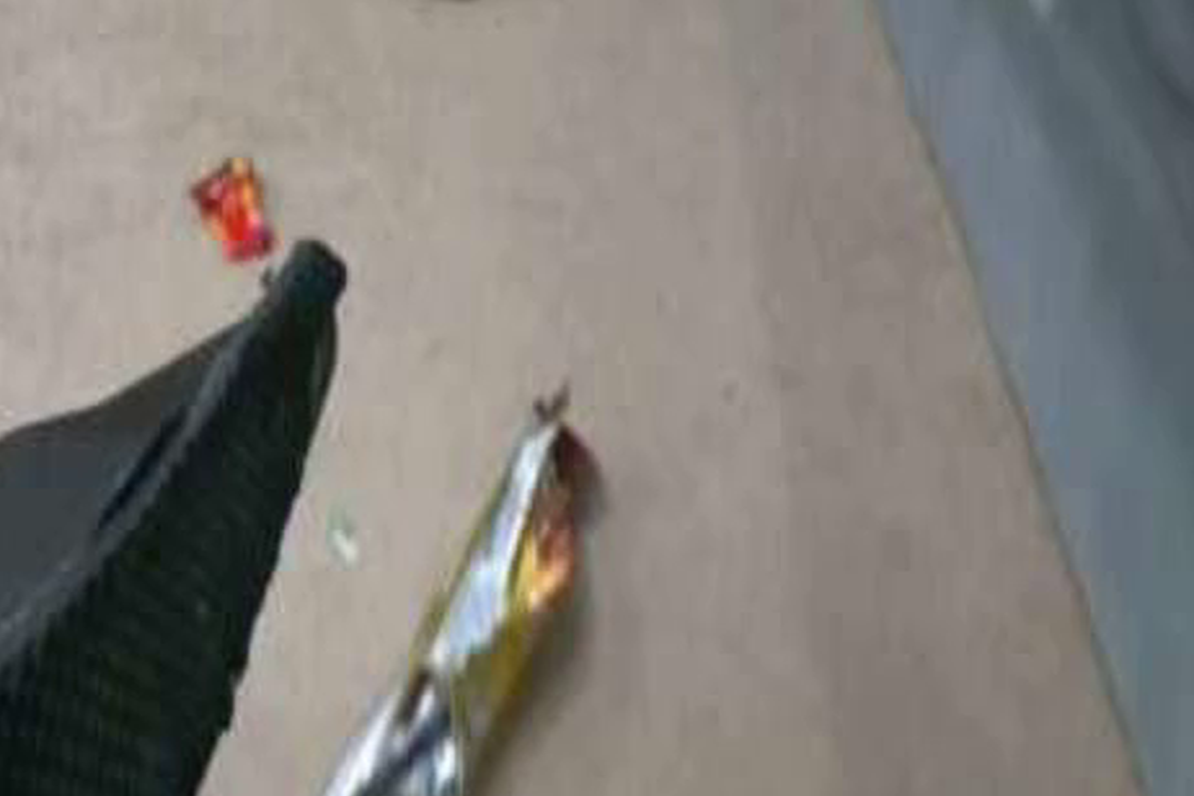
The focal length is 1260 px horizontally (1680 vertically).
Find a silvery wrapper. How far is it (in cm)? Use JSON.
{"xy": [474, 639], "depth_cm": 51.8}
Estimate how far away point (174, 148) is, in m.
0.813
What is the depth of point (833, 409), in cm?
69.6
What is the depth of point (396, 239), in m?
0.768
